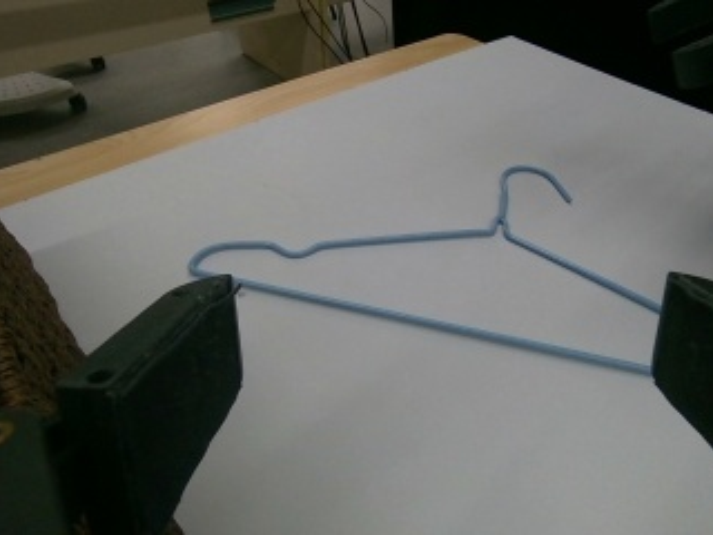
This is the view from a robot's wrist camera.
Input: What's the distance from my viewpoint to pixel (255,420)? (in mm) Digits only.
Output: 256
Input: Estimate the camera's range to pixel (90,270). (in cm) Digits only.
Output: 33.7
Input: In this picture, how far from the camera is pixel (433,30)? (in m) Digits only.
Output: 1.335
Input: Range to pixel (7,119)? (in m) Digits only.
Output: 1.710
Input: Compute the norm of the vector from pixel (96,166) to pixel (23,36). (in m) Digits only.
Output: 1.034
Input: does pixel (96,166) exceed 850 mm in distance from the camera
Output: No
